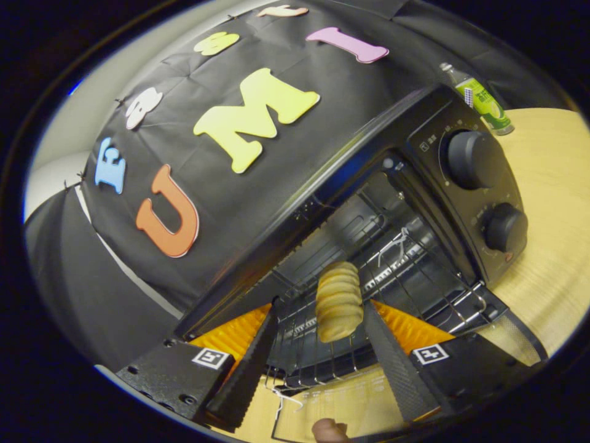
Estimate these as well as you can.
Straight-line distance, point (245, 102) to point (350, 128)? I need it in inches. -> Approximately 13.4 inches.
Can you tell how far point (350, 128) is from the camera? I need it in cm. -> Approximately 44.3 centimeters.
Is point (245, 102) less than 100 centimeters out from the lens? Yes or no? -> Yes.
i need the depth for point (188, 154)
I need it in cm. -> Approximately 57.1 centimeters.
